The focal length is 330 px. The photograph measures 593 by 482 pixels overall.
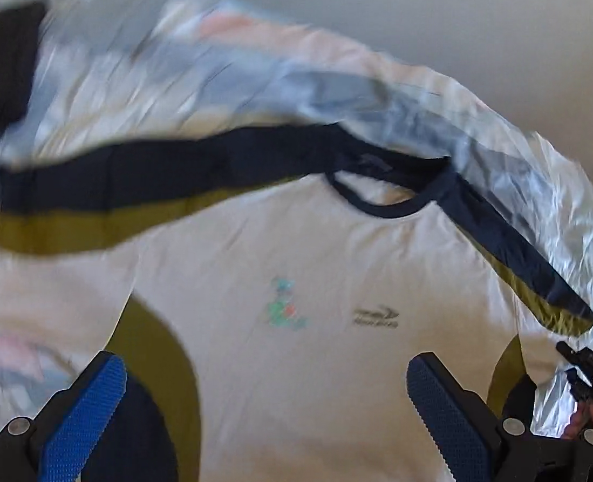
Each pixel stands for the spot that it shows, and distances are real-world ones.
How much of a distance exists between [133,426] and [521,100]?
4.021 ft

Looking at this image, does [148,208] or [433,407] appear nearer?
[433,407]

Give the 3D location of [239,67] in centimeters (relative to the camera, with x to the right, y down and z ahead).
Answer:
(-6.2, -20.0, 34.0)

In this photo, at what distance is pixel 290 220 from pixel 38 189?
272 millimetres

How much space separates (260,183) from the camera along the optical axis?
34.1 cm

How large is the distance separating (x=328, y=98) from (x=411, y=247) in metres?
0.205

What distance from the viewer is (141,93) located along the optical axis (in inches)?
12.83

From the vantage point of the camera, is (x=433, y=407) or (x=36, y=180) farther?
(x=36, y=180)

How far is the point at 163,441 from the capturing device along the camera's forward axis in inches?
9.47

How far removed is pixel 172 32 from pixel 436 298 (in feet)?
1.453

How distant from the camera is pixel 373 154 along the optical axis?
393 millimetres

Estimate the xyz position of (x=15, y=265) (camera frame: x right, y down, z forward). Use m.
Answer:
(-0.277, 0.022, 0.241)

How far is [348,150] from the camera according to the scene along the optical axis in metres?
0.382

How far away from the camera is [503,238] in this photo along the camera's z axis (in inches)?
16.44

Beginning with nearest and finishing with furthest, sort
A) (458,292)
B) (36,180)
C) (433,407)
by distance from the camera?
(433,407) → (36,180) → (458,292)

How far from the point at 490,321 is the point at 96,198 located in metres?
0.492

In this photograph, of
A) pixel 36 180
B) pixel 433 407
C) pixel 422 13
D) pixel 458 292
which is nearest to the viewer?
pixel 433 407

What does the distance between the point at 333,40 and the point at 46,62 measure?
0.368 m

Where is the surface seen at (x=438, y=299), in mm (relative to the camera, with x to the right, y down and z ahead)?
(173, 69, 371)

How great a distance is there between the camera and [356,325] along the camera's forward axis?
1.100 feet

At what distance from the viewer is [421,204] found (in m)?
0.396

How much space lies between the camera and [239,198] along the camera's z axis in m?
0.330

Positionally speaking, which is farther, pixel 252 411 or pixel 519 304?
pixel 519 304
